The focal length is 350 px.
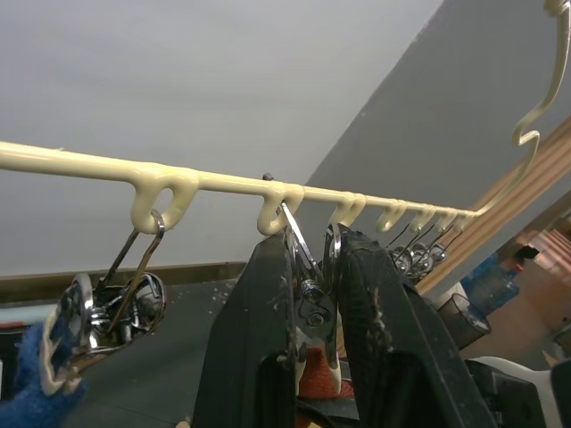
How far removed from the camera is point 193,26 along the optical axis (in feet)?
2.01

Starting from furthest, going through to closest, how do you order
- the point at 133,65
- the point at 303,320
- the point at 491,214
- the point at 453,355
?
1. the point at 133,65
2. the point at 491,214
3. the point at 303,320
4. the point at 453,355

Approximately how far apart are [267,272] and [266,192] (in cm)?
3.6

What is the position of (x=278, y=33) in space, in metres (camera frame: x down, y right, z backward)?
(-0.351, -0.005, -0.708)

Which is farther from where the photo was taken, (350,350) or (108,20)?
(108,20)

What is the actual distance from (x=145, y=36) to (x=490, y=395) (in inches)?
25.71

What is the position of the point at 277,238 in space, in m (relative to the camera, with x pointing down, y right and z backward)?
(0.008, -0.001, -0.092)

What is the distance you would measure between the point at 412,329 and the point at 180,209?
0.224 ft

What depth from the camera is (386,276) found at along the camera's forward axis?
0.243 feet

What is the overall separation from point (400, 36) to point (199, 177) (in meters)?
0.97

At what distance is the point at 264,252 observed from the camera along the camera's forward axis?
85mm

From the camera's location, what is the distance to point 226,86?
0.74 metres

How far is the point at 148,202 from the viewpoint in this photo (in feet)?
0.31

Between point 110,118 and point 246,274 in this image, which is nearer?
point 246,274

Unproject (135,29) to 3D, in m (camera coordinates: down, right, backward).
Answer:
(-0.290, -0.237, -0.573)

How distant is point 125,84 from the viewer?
24.69 inches

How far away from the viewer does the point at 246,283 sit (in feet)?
0.24

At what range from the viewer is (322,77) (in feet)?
2.82

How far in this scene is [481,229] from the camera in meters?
0.45

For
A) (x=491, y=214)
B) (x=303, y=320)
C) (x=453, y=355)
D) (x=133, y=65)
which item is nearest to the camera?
(x=453, y=355)

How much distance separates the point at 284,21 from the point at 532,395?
0.72 meters

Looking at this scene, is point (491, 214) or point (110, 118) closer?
point (491, 214)
